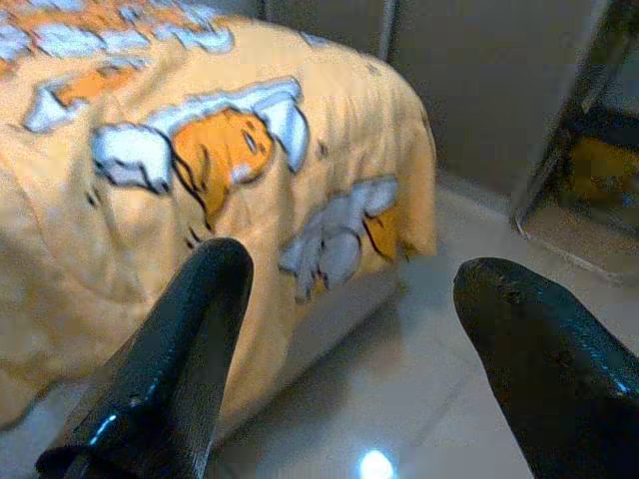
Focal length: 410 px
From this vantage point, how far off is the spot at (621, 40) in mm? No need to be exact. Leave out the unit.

1175

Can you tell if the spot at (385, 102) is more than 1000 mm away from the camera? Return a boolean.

false

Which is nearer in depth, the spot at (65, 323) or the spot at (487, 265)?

spot at (487, 265)

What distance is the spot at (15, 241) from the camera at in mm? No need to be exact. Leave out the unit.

349

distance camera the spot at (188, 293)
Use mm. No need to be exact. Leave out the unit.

73

